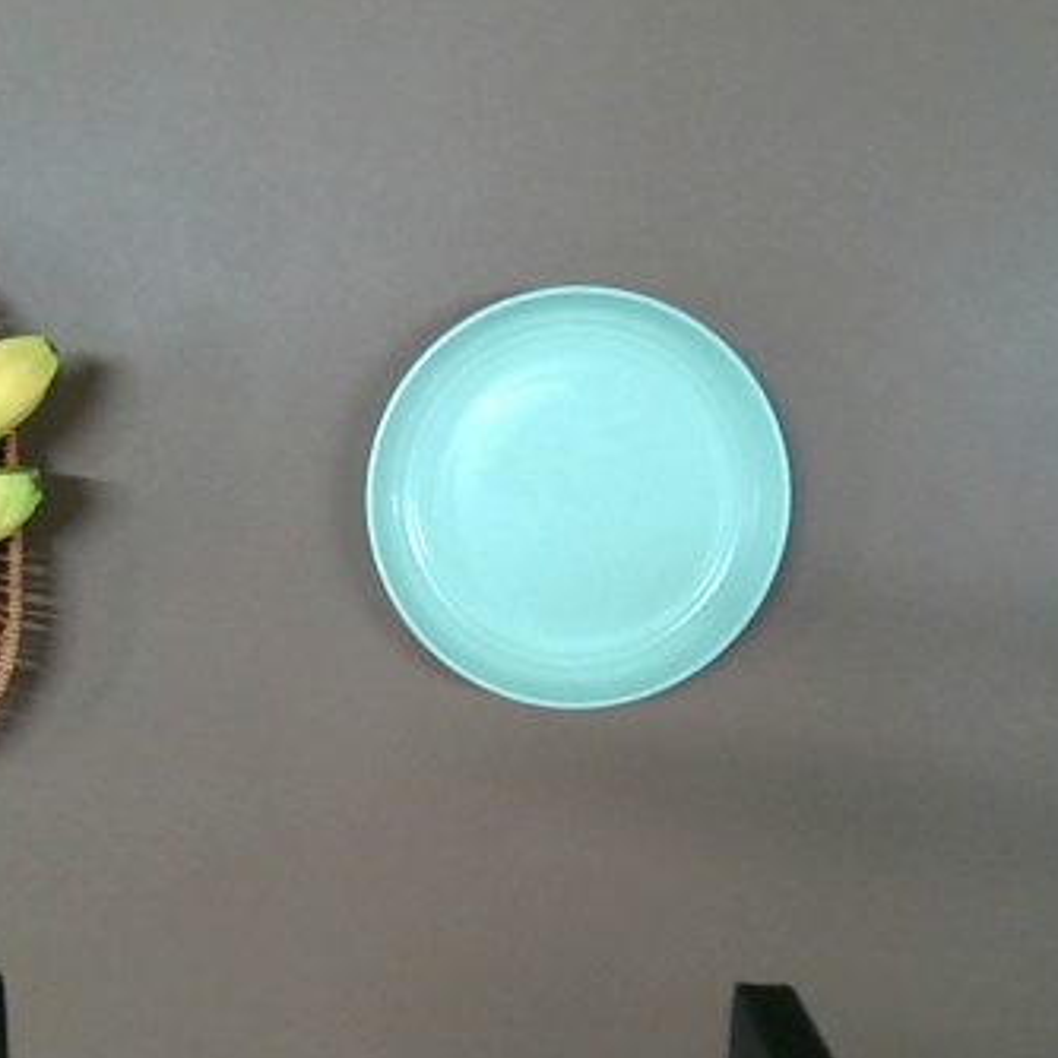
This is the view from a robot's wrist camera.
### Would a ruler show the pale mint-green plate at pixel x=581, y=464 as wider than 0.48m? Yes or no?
No

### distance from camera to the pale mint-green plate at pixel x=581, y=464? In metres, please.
0.594

